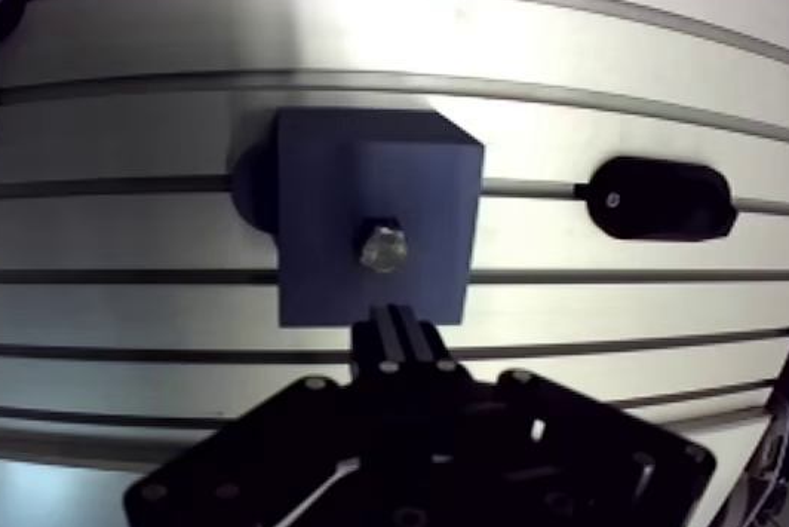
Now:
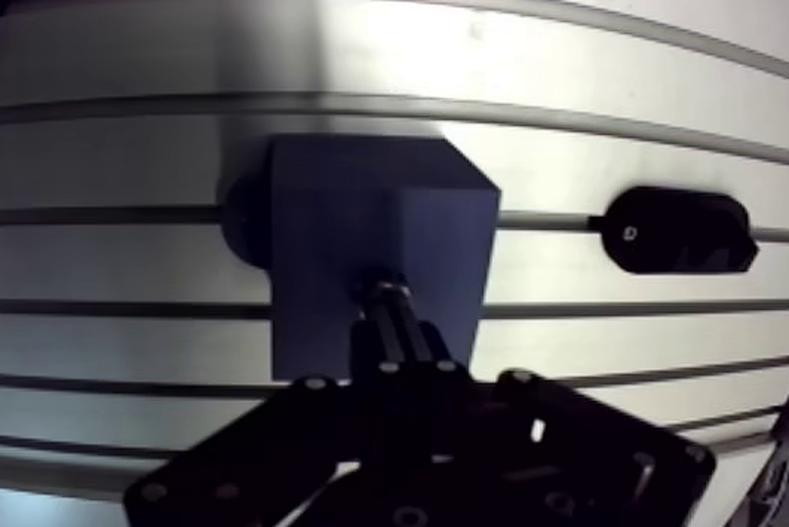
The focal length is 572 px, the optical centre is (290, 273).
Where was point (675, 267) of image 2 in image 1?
[658, 233]
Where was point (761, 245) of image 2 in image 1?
[742, 215]
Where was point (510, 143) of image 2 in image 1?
[497, 115]
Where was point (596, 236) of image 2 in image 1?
[582, 204]
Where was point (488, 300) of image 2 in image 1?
[476, 265]
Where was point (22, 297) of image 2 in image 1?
[40, 267]
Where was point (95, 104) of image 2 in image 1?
[113, 82]
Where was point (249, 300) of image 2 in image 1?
[258, 266]
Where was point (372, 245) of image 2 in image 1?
[370, 196]
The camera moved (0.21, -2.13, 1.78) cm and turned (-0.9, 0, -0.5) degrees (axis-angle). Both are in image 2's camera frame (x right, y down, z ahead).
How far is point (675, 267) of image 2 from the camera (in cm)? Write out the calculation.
Match in image 1: (658, 233)
Lens distortion: too large to triangulate
Depth: about 24.6 cm
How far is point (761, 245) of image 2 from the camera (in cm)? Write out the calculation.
Match in image 1: (742, 215)
Lens distortion: too large to triangulate
Depth: about 26.0 cm
